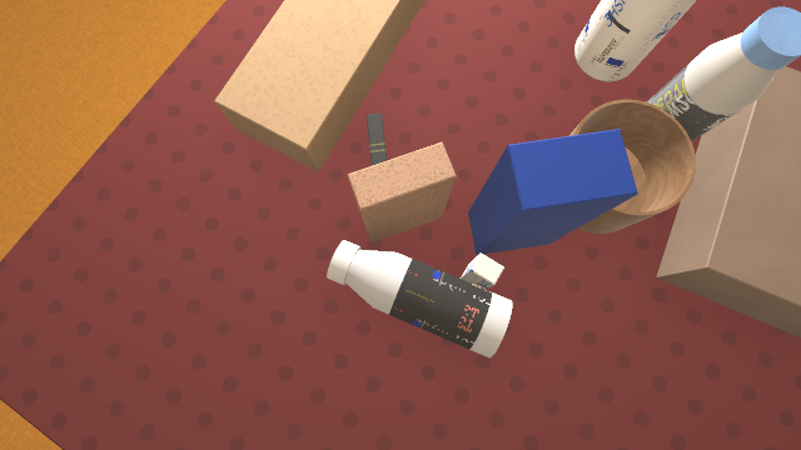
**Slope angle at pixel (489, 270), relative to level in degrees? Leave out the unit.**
0

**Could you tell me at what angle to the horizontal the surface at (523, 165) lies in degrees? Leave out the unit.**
0

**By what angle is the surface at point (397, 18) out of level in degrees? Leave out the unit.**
89

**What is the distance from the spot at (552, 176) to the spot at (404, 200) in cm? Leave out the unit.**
9

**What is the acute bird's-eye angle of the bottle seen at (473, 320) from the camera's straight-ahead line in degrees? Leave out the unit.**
67

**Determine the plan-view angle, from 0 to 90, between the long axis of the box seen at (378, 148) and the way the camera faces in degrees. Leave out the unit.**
7

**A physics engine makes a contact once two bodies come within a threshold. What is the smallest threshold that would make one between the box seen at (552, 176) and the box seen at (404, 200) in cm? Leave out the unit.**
2

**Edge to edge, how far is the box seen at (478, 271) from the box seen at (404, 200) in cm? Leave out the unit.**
4

